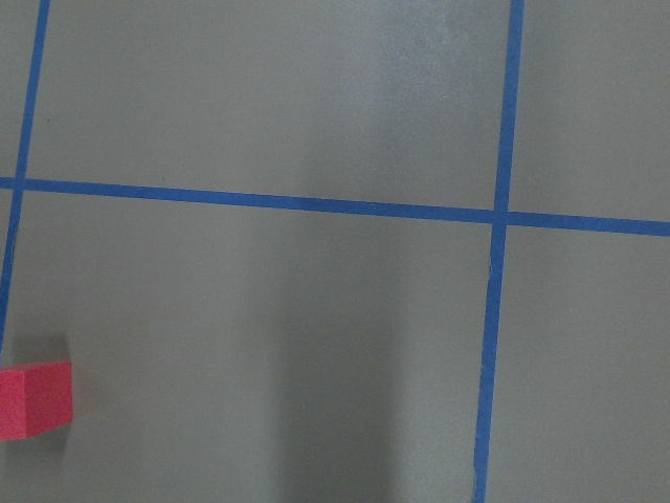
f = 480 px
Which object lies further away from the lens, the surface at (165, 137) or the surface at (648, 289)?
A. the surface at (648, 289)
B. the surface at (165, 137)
B. the surface at (165, 137)

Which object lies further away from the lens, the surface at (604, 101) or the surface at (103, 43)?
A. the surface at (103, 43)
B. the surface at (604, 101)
A. the surface at (103, 43)

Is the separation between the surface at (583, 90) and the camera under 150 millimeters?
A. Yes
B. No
B. No

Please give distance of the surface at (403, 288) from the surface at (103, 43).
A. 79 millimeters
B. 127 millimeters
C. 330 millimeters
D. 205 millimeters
C. 330 millimeters

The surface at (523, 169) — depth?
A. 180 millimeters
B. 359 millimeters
B. 359 millimeters

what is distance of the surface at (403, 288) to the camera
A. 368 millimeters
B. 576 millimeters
A. 368 millimeters

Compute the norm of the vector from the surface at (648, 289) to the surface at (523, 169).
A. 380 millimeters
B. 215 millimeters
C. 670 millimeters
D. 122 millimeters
D. 122 millimeters

